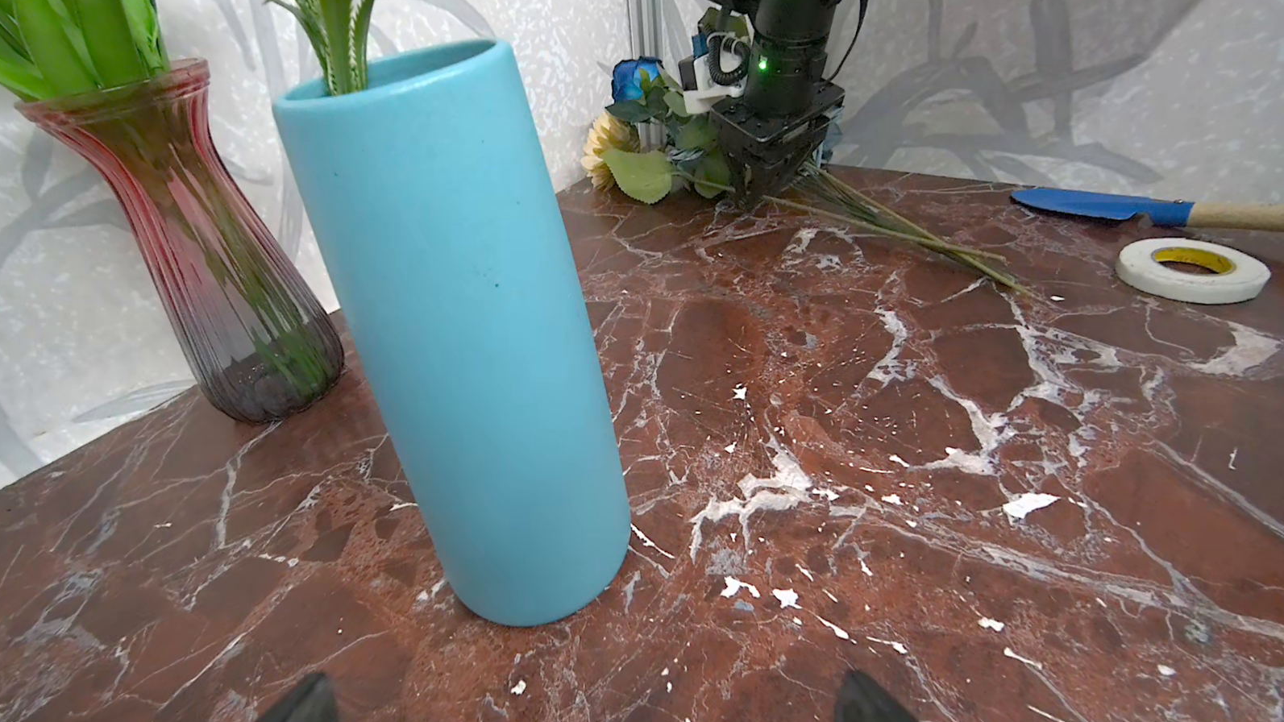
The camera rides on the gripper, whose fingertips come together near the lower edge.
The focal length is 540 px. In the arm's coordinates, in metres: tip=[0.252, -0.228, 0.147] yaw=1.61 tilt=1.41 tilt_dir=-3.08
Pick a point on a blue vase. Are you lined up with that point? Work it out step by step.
Blue vase: at (418, 159)
Where the gripper would land if it went straight down: below the image
Gap right in the image ≈ -0.034 m
Gap up in the image ≈ 0.107 m
Image right, in the arm's axes = (cos(yaw), sin(yaw)) = (cos(1.61), sin(1.61)) = (-0.039, 0.999)
Image up, in the arm's axes = (-sin(yaw), cos(yaw)) = (-0.999, -0.039)
Move = gap right * image right + gap up * image up = -0.034 * (-0.039, 0.999) + 0.107 * (-0.999, -0.039) = (-0.106, -0.038) m
New position = tip + move = (0.252, -0.228) + (-0.106, -0.038) = (0.146, -0.266) m
Distance to move = sqrt((-0.106)^2 + (-0.038)^2) = 0.113 m
Lined up (within 0.02 m)? 0.113 >= 0.02, so no
